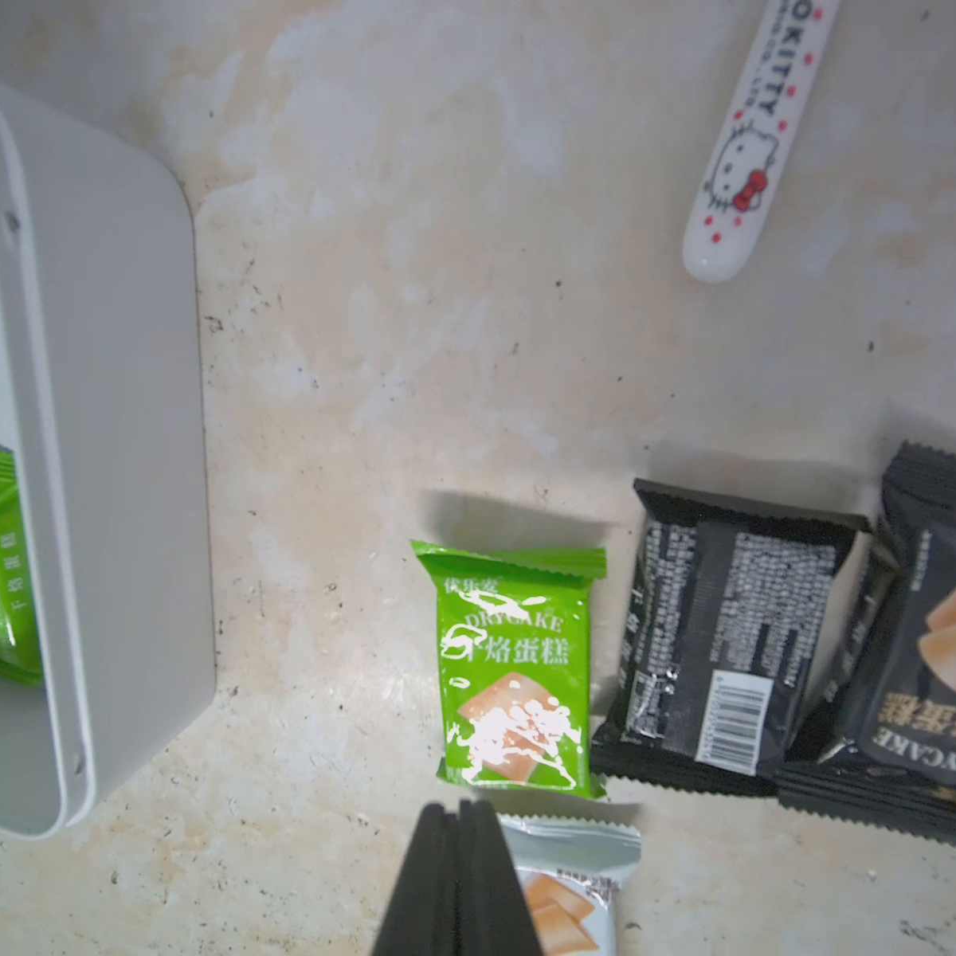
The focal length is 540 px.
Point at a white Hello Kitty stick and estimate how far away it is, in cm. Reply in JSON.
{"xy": [748, 157], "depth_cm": 11.3}
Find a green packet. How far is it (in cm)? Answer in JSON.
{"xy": [514, 599], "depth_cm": 14.7}
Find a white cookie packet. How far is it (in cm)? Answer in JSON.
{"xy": [573, 858], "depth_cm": 16.5}
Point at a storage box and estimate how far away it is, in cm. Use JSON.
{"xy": [20, 224], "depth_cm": 11.4}
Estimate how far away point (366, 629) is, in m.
0.18
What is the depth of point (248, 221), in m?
0.15
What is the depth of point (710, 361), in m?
0.13
